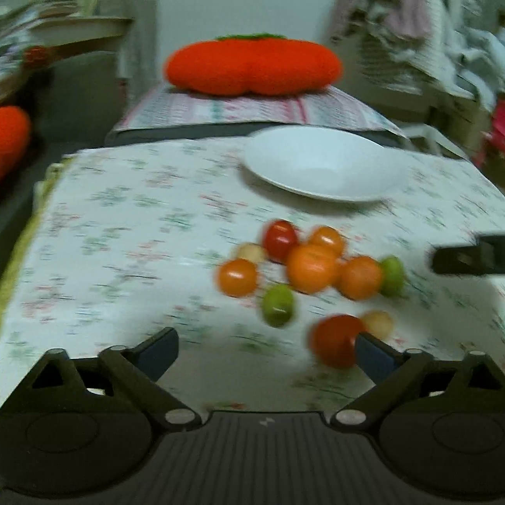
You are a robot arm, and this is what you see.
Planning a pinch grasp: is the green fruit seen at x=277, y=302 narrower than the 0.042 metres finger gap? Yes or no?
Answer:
Yes
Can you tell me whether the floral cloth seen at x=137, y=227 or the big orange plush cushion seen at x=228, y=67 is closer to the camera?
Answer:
The floral cloth
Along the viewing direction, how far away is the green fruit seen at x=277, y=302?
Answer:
~0.205 metres
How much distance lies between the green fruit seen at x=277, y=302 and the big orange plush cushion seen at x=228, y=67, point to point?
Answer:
~0.409 metres
